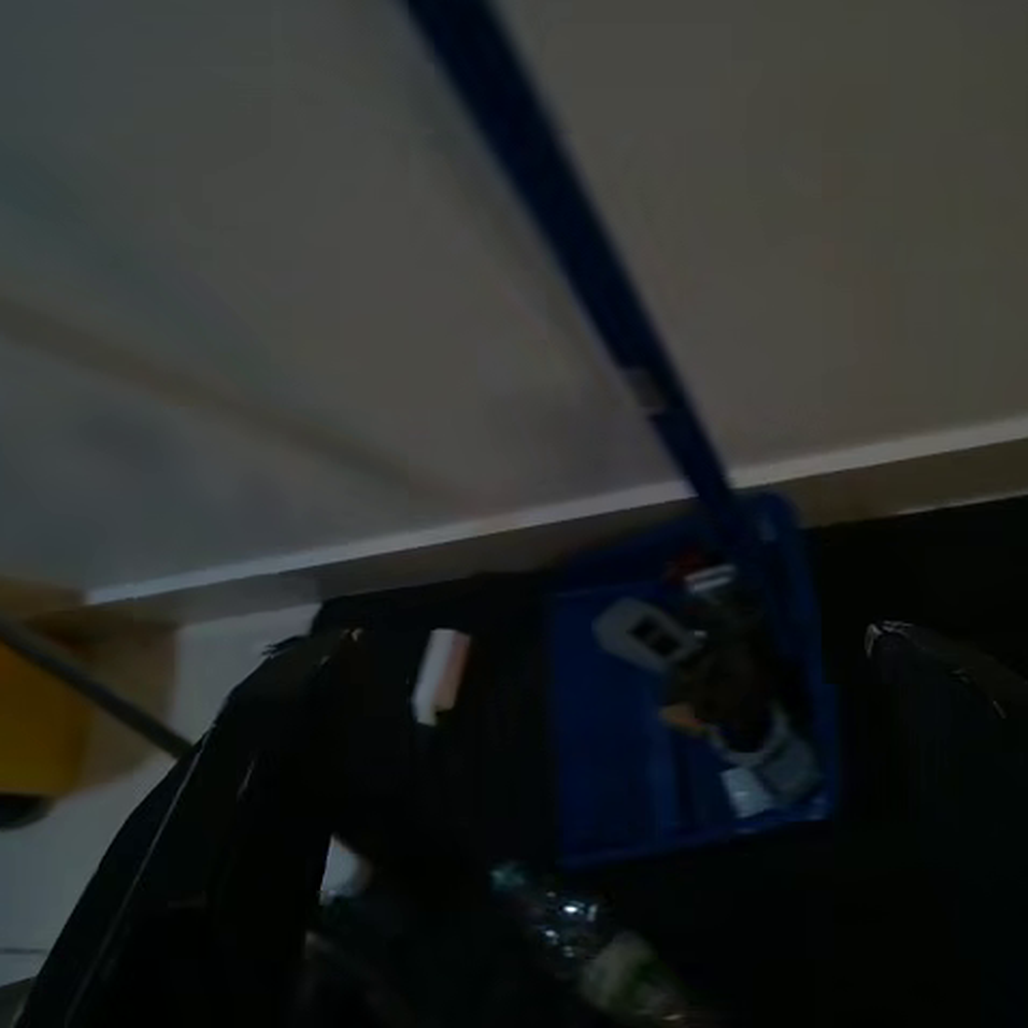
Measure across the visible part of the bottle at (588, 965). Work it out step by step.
Real size ≈ 5.3 cm
Opposite edges: (572, 985), (618, 929)
Apparent size = √((618 - 572)² + (985 - 929)²) = 72 px
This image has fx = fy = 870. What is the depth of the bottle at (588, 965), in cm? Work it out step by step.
Depth = focal length · real size / apparent size = 870 · 5.3 / 72 = 64.0 cm
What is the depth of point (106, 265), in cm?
49.2
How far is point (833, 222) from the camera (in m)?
0.448
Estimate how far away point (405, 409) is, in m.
0.618
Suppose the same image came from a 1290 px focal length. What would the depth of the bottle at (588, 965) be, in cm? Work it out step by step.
Depth = focal length · real size / apparent size = 1290 · 5.3 / 72 = 95.0 cm
